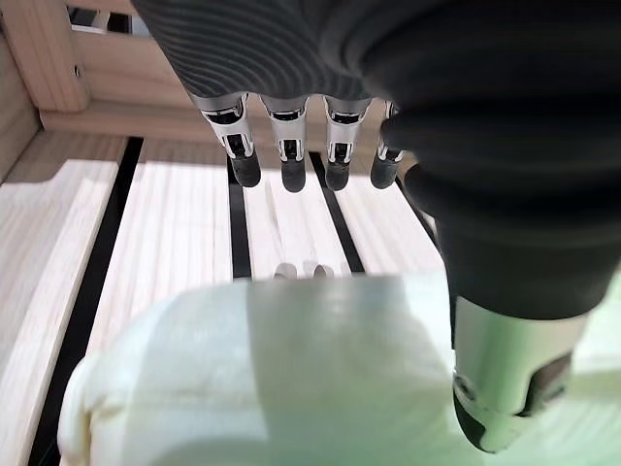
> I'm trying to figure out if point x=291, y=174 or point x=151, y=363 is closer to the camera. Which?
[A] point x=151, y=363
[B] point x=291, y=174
[A]
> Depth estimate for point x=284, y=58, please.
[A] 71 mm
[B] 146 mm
[A]
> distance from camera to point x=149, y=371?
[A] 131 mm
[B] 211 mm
[A]
